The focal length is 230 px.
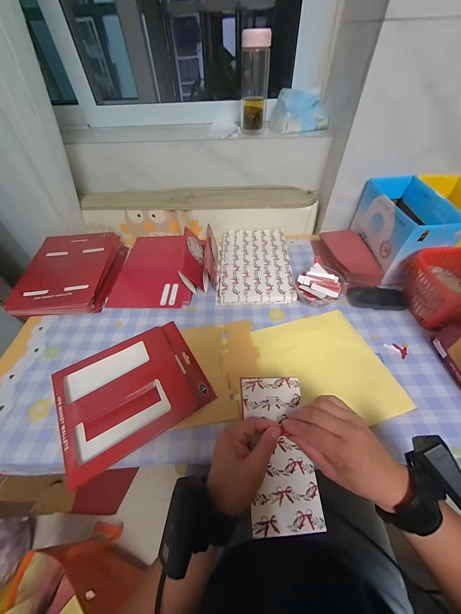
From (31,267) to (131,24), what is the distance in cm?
67.3

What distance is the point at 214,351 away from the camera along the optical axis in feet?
1.507

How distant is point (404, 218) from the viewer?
0.468 m

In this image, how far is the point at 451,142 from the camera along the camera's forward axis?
54.0 centimetres

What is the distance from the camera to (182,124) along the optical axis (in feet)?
2.371

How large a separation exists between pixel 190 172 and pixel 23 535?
1.273m

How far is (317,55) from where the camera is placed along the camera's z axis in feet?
1.893

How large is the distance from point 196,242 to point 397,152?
1.758 feet

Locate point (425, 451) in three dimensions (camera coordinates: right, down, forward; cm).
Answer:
(21.3, 15.8, 25.3)

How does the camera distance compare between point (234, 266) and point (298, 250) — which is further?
point (298, 250)

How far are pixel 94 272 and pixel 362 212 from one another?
0.707 metres

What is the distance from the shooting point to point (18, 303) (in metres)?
0.531

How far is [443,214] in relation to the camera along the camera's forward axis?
487 mm

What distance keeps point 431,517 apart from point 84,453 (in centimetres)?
44.2

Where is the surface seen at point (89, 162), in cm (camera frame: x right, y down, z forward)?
(-37.7, -38.7, 61.8)

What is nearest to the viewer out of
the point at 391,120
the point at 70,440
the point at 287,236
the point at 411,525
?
the point at 411,525

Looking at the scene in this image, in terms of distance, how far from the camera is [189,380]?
409 millimetres

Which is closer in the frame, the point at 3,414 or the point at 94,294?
the point at 3,414

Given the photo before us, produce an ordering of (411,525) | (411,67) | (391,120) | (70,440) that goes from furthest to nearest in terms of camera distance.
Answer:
(391,120) > (411,67) > (70,440) > (411,525)

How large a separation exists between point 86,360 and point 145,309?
154 mm

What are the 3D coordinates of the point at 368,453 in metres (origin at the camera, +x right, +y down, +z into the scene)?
(0.148, 0.157, 0.249)

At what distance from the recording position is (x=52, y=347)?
1.568 feet

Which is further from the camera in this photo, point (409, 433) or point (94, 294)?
point (94, 294)
